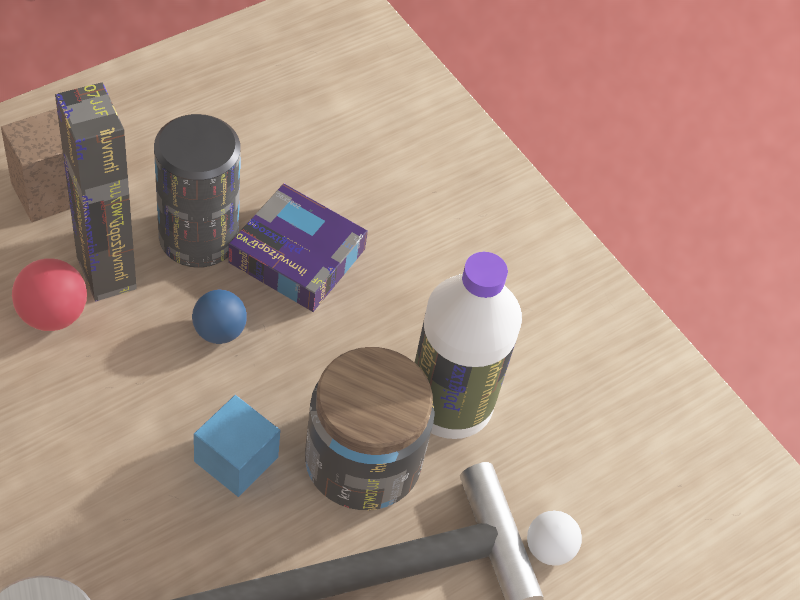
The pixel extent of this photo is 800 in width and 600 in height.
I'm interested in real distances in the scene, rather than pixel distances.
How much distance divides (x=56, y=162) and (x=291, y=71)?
26.4 cm

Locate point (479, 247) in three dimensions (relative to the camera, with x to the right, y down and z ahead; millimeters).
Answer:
(68, -45, 1210)

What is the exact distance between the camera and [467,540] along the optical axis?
102.6 cm

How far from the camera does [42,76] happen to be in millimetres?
2190

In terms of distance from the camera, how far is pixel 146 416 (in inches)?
42.65

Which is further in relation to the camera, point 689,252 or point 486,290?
point 689,252

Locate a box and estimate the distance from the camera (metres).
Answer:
(97, 189), 1.026 metres

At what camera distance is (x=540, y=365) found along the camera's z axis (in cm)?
114.9

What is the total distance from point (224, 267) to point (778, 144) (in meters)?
1.359

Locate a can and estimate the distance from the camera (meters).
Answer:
(197, 189), 1.078 meters

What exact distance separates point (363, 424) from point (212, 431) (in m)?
0.121

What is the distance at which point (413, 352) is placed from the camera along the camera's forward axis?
114.3 centimetres

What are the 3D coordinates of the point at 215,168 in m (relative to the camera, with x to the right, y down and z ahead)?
(-0.140, -0.100, 1.071)

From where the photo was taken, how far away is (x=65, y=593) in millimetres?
837

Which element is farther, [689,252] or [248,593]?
[689,252]

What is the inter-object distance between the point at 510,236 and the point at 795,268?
1.045 metres

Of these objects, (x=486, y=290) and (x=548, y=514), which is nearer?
(x=486, y=290)

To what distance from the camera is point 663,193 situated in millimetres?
2193

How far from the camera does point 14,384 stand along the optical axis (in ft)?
3.565
